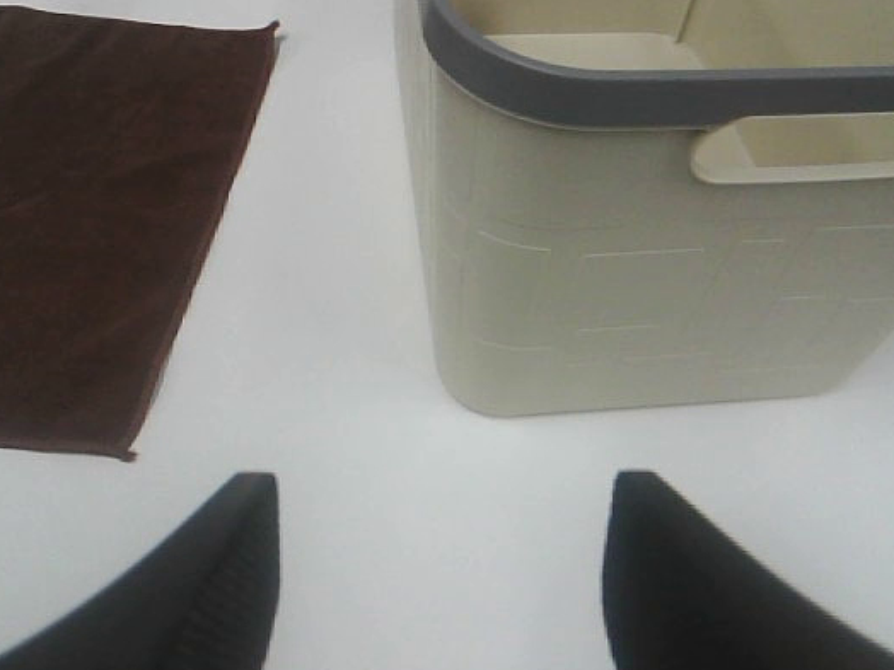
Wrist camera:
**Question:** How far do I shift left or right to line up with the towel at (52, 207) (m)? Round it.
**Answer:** 0.21m to the left

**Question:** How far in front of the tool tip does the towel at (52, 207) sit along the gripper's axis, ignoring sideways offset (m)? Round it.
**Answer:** 0.37m

